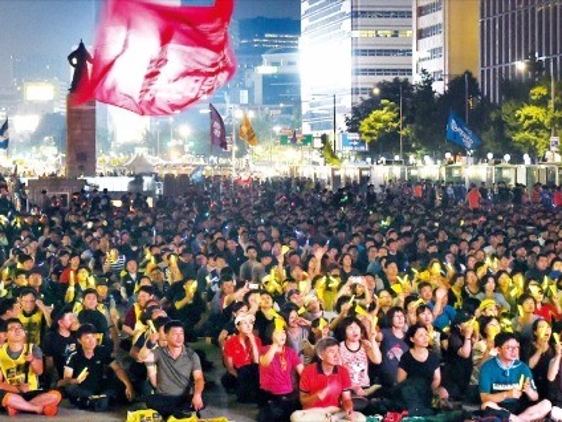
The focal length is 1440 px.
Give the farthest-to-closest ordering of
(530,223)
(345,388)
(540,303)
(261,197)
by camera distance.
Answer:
(261,197) > (530,223) > (540,303) > (345,388)

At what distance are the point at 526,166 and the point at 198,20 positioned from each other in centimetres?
3446

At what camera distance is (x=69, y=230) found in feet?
89.5

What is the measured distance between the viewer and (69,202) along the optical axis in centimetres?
4423

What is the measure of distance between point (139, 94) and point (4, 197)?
17.8 meters

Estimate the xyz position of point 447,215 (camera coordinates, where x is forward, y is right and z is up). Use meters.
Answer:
(32.50, 3.76, -0.10)

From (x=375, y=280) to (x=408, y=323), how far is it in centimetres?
304

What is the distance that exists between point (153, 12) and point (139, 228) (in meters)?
7.90

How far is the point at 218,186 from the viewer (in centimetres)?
5539

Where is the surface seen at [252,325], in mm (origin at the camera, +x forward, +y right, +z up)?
(13912, -276, -1111)

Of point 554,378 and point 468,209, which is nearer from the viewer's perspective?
point 554,378

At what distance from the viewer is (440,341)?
1415cm

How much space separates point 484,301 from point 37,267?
684cm

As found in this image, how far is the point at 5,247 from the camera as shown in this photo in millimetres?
25246

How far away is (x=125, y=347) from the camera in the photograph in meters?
15.8

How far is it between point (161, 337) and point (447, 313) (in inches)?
134

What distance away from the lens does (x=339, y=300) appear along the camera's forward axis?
15.0m

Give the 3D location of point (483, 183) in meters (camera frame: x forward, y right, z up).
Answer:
(55.31, 7.78, 1.05)

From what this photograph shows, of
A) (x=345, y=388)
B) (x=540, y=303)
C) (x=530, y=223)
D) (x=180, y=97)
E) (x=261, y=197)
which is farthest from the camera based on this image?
(x=261, y=197)

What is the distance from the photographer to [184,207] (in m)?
37.3

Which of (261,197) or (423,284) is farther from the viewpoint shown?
(261,197)

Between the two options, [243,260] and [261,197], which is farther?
[261,197]

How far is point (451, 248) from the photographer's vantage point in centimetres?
2172
